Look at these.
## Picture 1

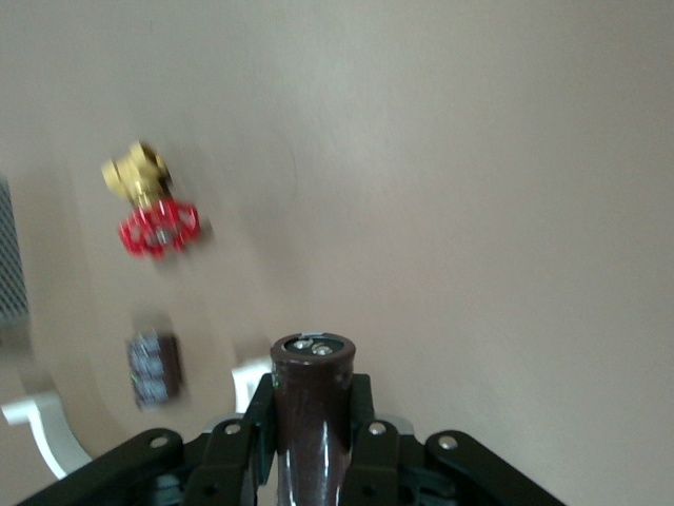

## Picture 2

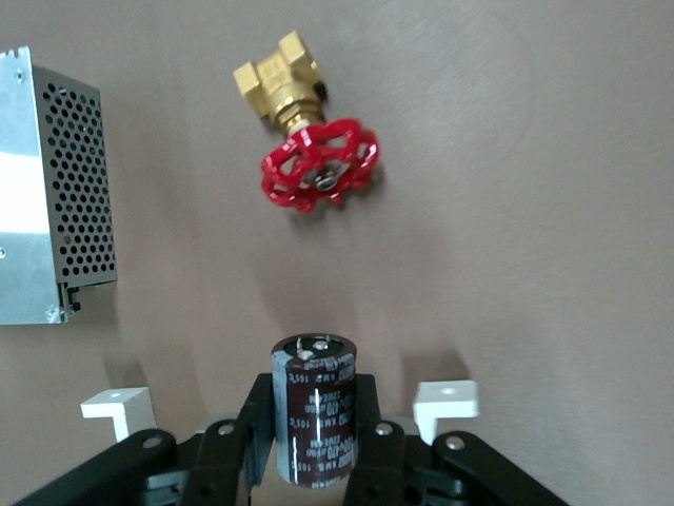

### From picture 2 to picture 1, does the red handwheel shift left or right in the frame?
Left

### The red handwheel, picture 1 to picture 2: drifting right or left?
Right

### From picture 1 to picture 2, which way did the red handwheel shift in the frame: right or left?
Right

